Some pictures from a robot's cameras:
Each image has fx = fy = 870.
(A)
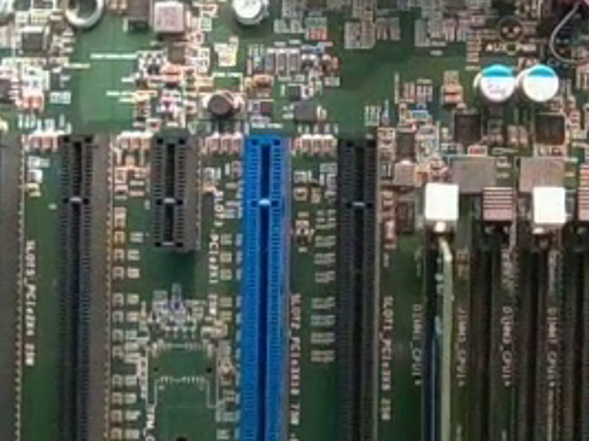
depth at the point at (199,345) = 8 inches
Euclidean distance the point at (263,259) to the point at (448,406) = 2 inches
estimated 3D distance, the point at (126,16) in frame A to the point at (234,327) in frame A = 3 inches
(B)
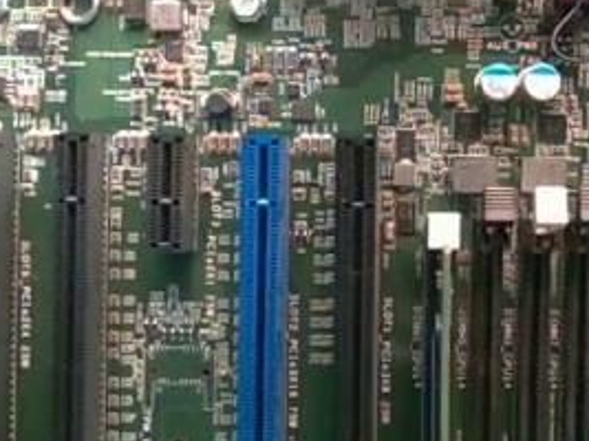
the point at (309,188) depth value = 8 inches
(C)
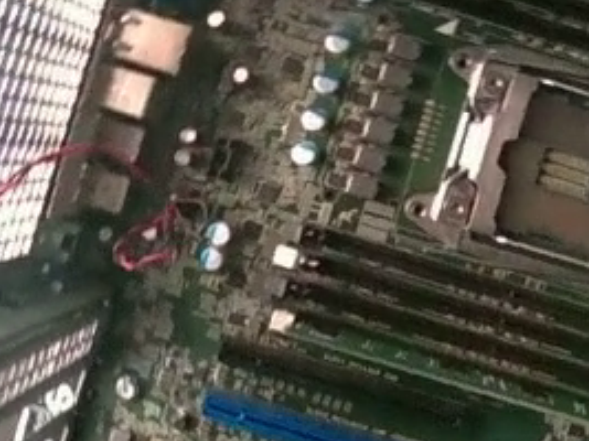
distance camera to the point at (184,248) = 13 inches
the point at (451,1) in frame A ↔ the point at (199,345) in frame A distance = 4 inches
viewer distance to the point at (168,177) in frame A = 8 inches
